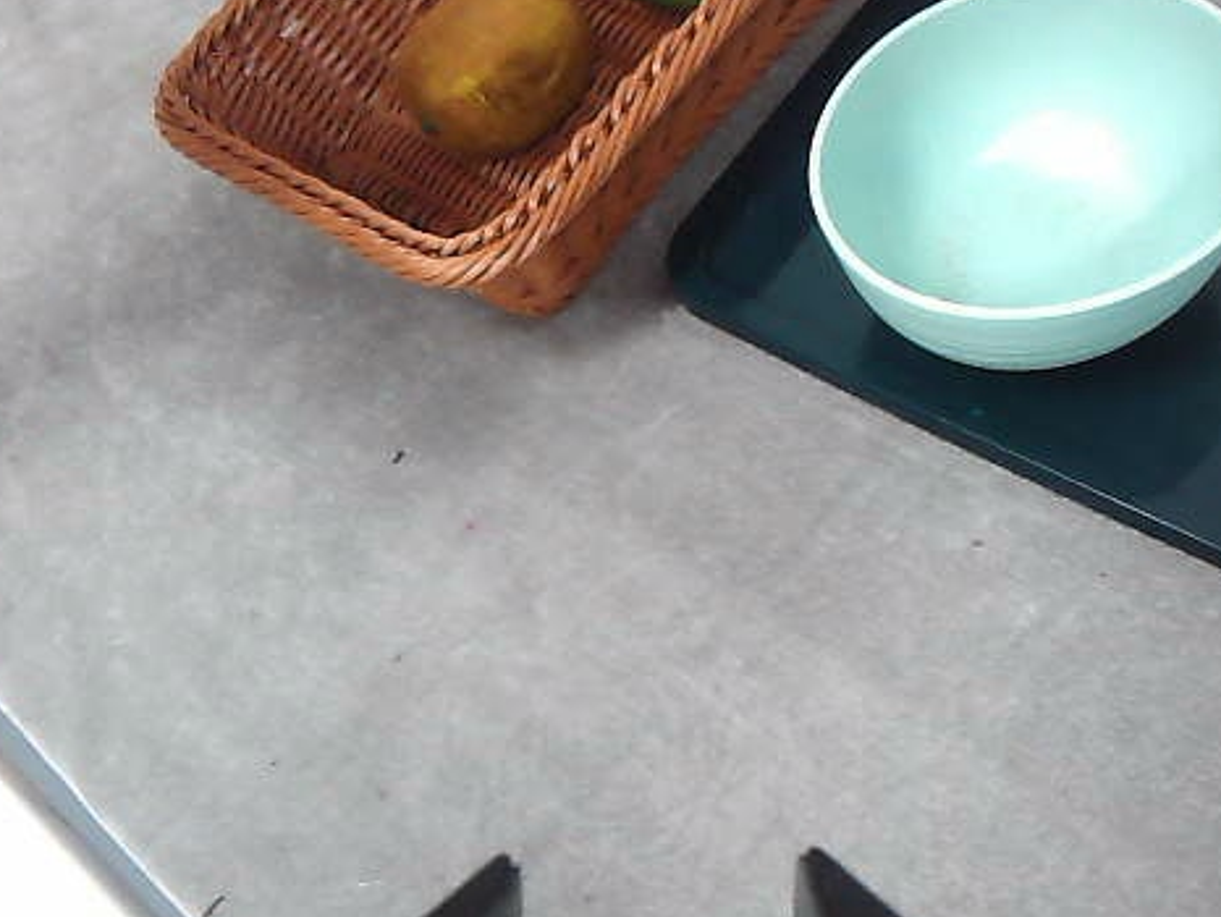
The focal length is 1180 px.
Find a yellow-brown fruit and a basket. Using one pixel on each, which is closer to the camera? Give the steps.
Yellow-brown fruit: at (493, 58), depth ≈ 40.5 cm
Basket: at (556, 210), depth ≈ 35.2 cm
Depths: 35.2 < 40.5
Closer: basket
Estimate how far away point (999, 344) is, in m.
0.311
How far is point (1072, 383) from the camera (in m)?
0.346
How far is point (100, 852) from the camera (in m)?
0.375
